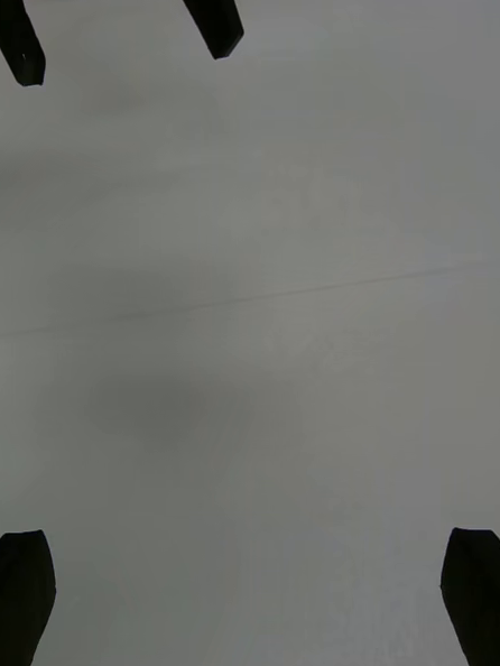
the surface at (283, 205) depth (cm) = 38.5
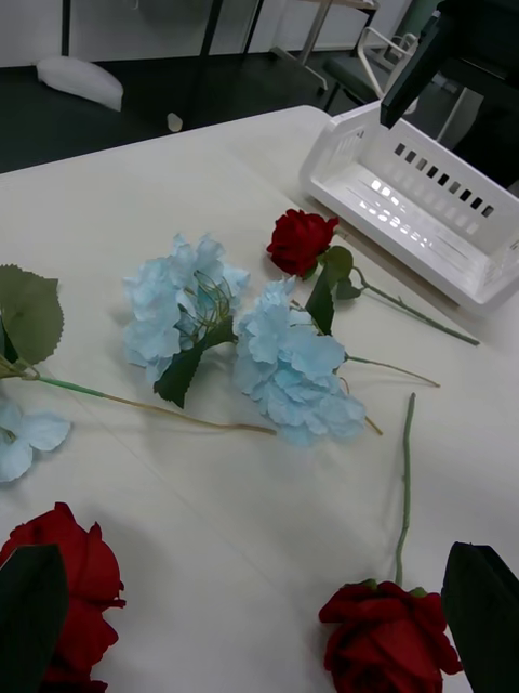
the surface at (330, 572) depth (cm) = 33.9
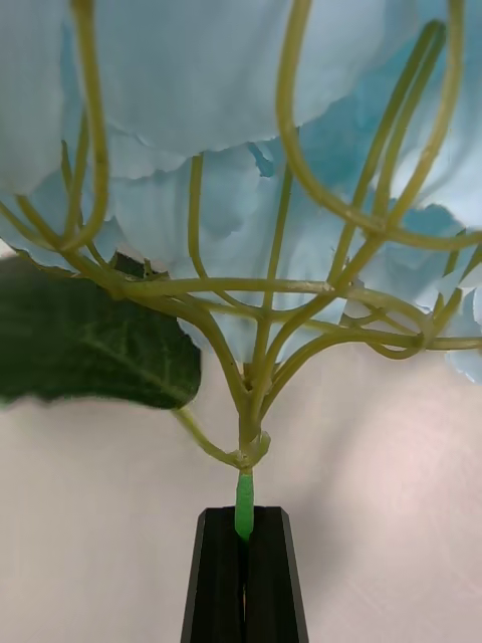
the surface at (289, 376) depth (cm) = 12.1
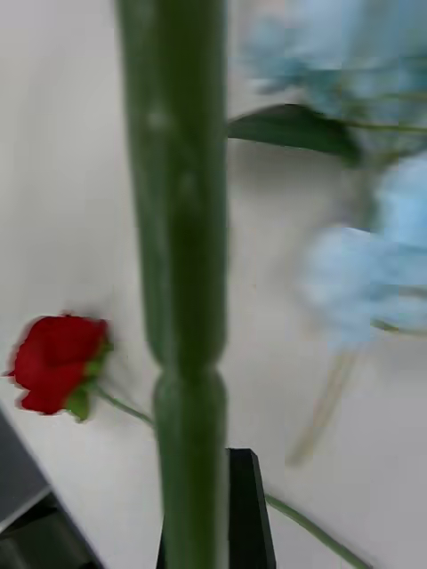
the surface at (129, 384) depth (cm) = 30.6
